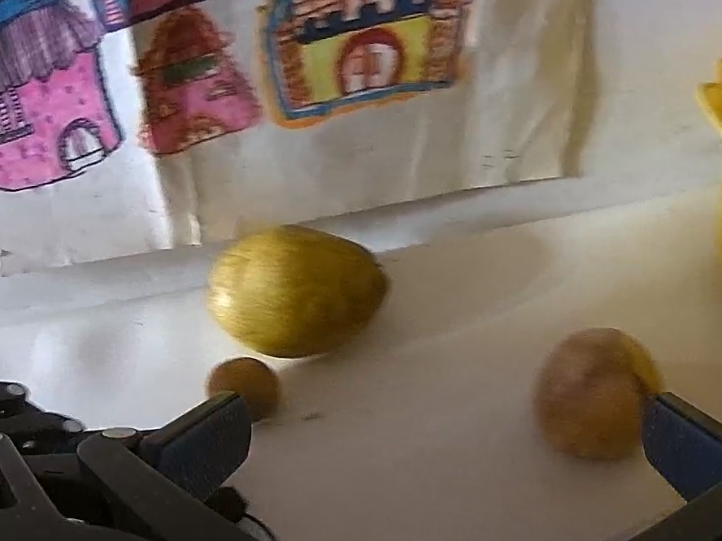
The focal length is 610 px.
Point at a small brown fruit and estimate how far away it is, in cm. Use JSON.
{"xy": [594, 379], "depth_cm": 19.9}
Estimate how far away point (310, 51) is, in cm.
22.1
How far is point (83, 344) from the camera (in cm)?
24.9
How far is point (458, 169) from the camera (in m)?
0.283
